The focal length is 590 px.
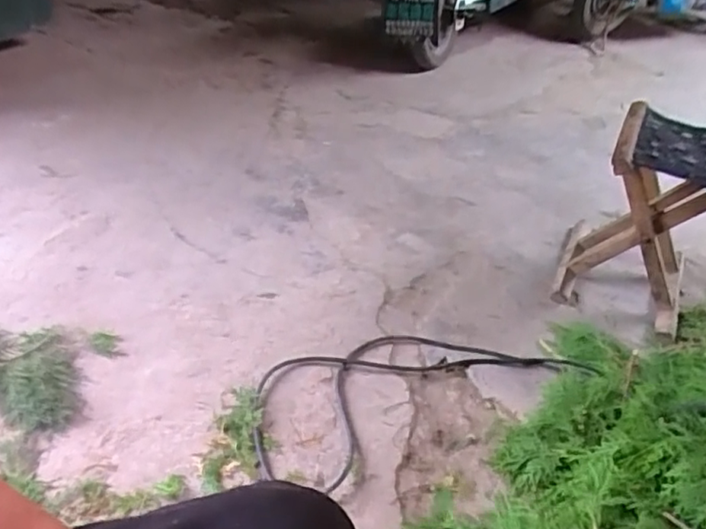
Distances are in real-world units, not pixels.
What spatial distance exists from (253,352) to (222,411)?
0.435 ft

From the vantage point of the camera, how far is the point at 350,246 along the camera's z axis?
4.300 ft

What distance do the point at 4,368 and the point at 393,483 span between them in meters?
0.608

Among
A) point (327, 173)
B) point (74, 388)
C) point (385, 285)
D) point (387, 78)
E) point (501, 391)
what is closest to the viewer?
point (74, 388)

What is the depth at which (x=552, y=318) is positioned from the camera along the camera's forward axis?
1176mm

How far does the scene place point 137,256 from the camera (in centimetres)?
115.4

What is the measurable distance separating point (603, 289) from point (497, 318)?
28.3cm

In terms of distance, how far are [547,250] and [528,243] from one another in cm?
6.4

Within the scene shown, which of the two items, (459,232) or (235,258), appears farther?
(459,232)

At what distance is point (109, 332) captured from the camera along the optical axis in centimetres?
98.8

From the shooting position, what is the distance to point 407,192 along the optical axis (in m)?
1.455

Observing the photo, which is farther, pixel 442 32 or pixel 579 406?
pixel 442 32

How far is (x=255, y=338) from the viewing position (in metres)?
1.039

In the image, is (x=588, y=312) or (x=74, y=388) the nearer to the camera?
(x=74, y=388)

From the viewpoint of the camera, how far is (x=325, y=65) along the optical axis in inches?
80.03

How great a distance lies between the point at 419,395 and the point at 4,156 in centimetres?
105.2

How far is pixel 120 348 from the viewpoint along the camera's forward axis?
96.6cm

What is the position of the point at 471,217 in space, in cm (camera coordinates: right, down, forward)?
(29.3, -11.8, 148.6)

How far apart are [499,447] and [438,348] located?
21.3 centimetres

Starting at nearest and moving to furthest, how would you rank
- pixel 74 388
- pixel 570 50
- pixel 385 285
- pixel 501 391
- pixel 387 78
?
pixel 74 388, pixel 501 391, pixel 385 285, pixel 387 78, pixel 570 50

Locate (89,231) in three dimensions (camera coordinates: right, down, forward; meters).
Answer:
(-0.555, -0.069, 1.208)

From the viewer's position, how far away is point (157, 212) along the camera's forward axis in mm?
1302

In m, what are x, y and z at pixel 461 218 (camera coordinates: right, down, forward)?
(0.267, -0.115, 1.479)
